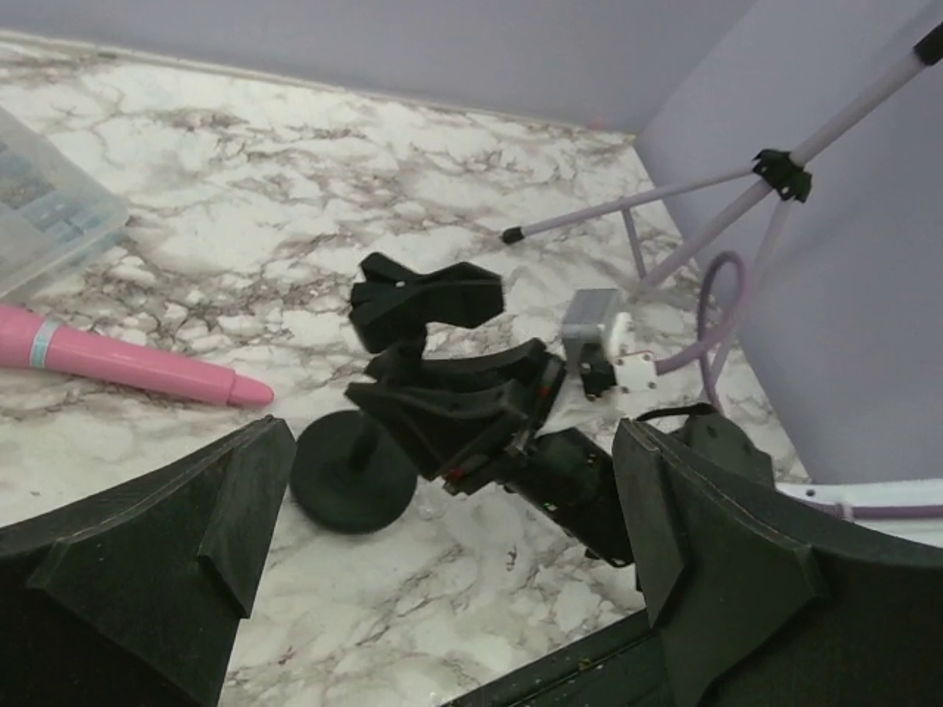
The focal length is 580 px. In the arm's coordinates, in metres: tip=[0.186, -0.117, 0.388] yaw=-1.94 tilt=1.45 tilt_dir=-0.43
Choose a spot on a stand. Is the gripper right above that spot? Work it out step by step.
Stand: pixel (351, 472)
Where the gripper would land: (244, 621)
Gap right in the image ≈ 0.063 m
Gap up in the image ≈ 0.121 m
Image right, in the arm's axes = (cos(yaw), sin(yaw)) = (cos(-1.94), sin(-1.94)) = (-0.361, -0.933)
Image up, in the arm's axes = (-sin(yaw), cos(yaw)) = (0.933, -0.361)
Move = gap right × image right + gap up × image up = 0.063 × (-0.361, -0.933) + 0.121 × (0.933, -0.361) = (0.090, -0.102) m
New position = tip + move = (0.186, -0.117) + (0.090, -0.102) = (0.276, -0.219) m
Length of the move = √(0.090² + (-0.102)²) = 0.136 m
Lined up (within 0.02 m)? 0.136 ≥ 0.02, so no
